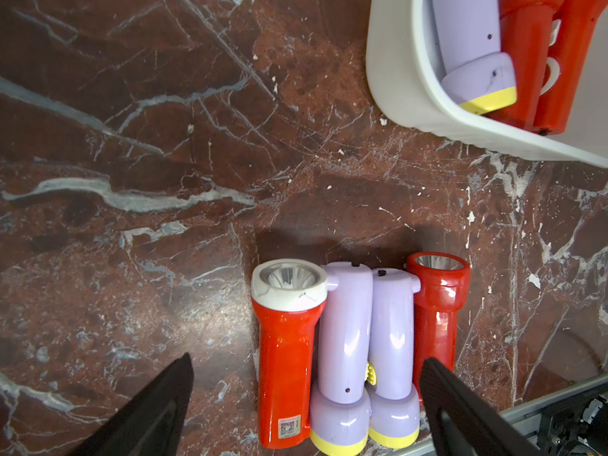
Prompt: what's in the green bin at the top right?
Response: The bin is white, not green, and it holds red and lavender flashlight-like items.

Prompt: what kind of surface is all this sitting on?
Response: It's a dark reddish-brown, marble-look surface with pale veins.

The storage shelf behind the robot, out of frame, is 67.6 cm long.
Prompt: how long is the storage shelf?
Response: The storage shelf is 67.6 cm long.

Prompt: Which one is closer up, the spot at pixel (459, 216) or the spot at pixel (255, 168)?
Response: the spot at pixel (255, 168)

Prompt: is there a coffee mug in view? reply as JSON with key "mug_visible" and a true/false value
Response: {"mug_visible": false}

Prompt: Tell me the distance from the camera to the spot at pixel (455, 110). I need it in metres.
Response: ~0.135 m

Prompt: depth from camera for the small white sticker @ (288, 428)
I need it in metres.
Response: ~0.173 m

